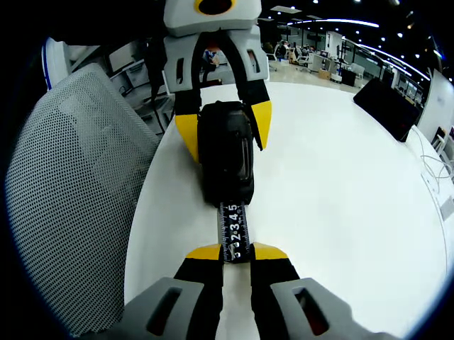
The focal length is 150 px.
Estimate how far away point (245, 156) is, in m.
0.117
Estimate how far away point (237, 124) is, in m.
0.113
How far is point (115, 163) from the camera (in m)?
0.162
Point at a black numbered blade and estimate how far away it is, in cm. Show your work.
Position in the image: (234, 226)
Edges: (221, 233), (247, 231)
Apparent size = √((247 - 221)² + (233 - 231)²) = 26 px
Real size ≈ 2.2 cm
Depth = focal length × real size / apparent size = 150 × 2.2 / 26 = 12.7 cm
